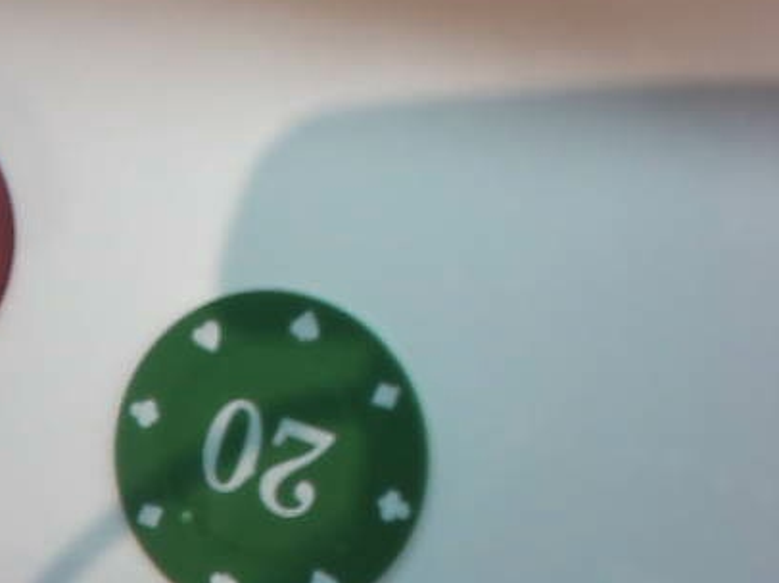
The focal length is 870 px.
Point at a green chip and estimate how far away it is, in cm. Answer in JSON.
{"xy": [271, 442], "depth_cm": 10.3}
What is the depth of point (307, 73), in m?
0.103
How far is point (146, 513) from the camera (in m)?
0.108
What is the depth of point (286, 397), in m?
0.102
